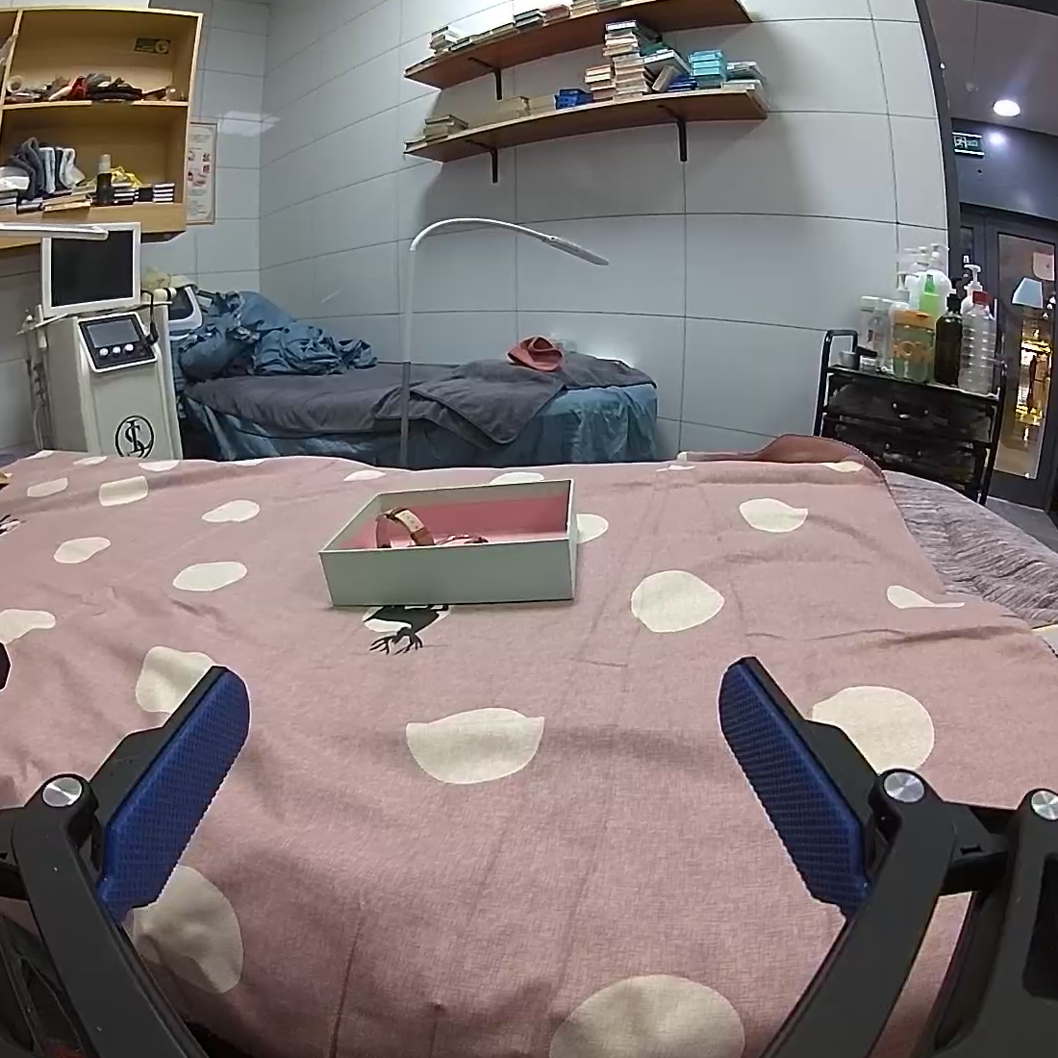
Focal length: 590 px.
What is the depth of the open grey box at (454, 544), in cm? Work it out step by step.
Physical size: about 20.2 cm
Opposite edges: (320, 550), (578, 539)
Size in pixels = sqrt((578 - 320)^2 + (550 - 539)^2) = 258 px
Depth = focal length * physical size / size in pixels = 590 * 20.2 / 258 = 46.2 cm
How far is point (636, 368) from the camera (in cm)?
157.4
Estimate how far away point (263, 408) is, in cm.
171.0
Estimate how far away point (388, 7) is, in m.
1.869
